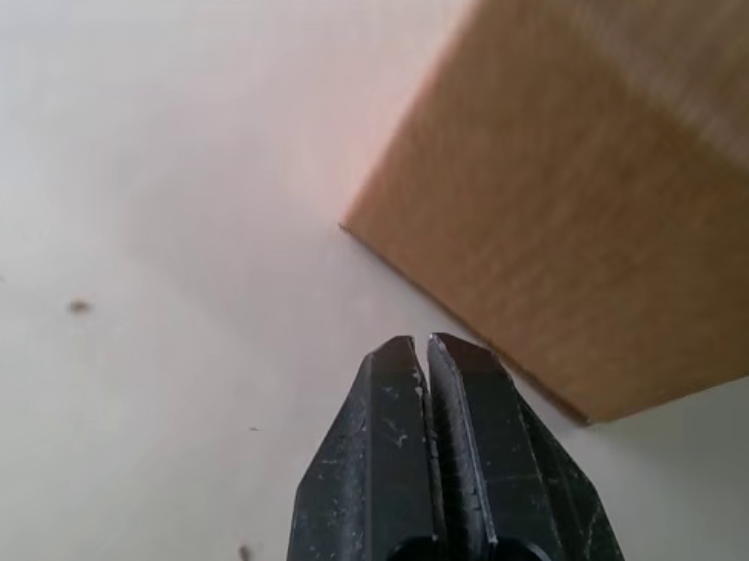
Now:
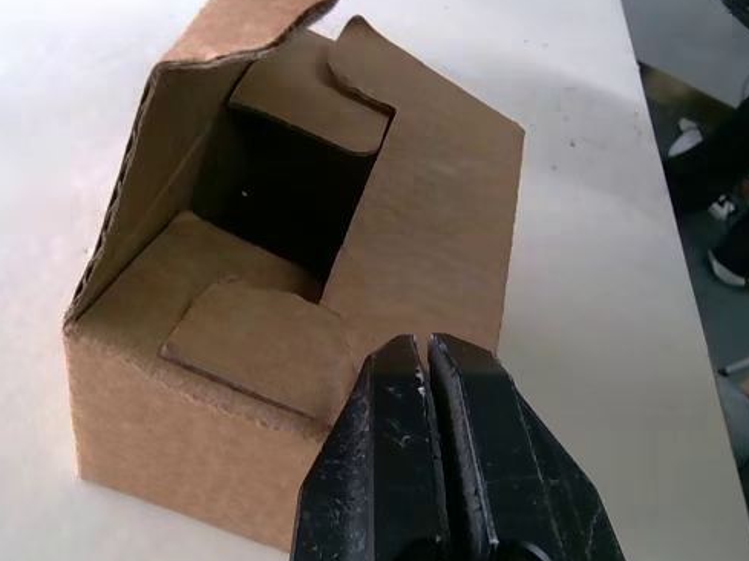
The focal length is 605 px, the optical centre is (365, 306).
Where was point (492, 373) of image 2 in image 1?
on the gripper
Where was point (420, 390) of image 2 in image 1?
on the gripper
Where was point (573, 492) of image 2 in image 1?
on the gripper
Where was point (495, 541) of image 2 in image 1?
on the gripper
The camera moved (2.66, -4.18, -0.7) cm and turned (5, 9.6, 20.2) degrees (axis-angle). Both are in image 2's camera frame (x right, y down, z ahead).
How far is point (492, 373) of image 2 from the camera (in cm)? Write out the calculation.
Match in image 1: it moves with the camera, so can't triangulate
Estimated depth ≈ 7.5 cm
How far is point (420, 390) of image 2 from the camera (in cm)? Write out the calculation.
Match in image 1: it moves with the camera, so can't triangulate
Estimated depth ≈ 7.5 cm
